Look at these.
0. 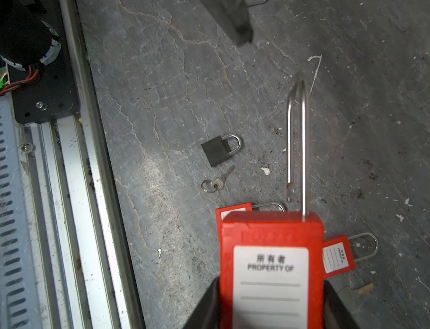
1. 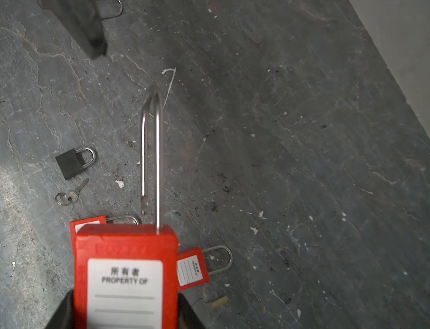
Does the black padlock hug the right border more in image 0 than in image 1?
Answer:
Yes
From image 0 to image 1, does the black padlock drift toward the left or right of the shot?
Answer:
Left
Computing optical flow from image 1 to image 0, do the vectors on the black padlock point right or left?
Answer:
Right
